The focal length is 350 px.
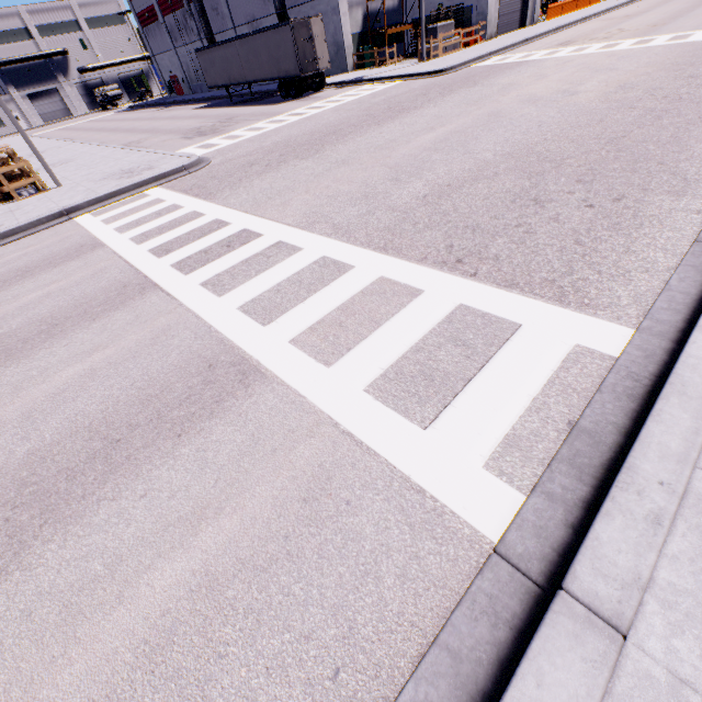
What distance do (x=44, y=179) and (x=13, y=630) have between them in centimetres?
2113

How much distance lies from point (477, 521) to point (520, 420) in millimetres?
1043

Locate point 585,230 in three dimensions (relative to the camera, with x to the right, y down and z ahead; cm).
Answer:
(359, -184, 539)

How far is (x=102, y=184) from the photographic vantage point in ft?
43.5

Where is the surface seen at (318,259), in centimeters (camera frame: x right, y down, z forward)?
(-58, -163, 625)

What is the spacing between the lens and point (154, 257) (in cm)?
771

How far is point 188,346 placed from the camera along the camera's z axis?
500 centimetres

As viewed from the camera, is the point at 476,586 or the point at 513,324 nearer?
the point at 476,586

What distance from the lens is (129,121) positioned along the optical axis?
120ft

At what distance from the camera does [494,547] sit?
2461mm

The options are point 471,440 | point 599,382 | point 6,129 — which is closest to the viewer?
point 471,440

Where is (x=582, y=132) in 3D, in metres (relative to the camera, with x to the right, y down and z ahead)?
(5.80, -5.47, 8.77)

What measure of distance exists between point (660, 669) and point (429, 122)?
14525 millimetres

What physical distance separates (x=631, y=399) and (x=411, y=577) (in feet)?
7.96

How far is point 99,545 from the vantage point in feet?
9.98

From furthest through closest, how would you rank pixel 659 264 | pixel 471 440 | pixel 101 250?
1. pixel 101 250
2. pixel 659 264
3. pixel 471 440

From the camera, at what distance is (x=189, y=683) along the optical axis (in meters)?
2.25

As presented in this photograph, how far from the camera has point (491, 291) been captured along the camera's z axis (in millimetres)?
4691

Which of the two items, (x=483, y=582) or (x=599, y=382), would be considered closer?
(x=483, y=582)

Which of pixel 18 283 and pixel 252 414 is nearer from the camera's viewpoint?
pixel 252 414

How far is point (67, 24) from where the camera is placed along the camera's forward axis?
201 ft

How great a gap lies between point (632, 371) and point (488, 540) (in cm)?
216

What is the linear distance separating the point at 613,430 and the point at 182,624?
11.9 ft
